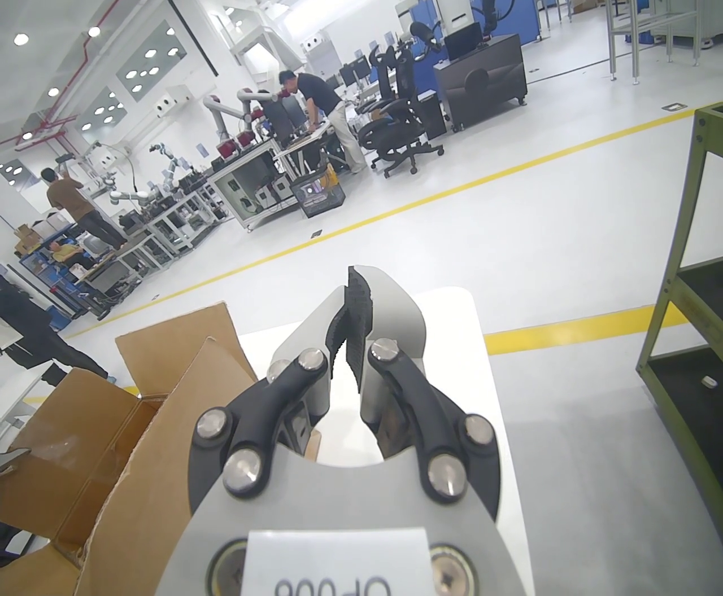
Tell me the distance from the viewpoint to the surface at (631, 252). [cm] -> 107.4 cm
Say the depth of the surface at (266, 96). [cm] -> 296.7 cm
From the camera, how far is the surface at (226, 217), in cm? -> 533.2 cm
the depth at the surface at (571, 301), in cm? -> 105.6 cm
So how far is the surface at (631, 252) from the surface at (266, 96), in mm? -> 3528 mm
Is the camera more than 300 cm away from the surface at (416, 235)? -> No
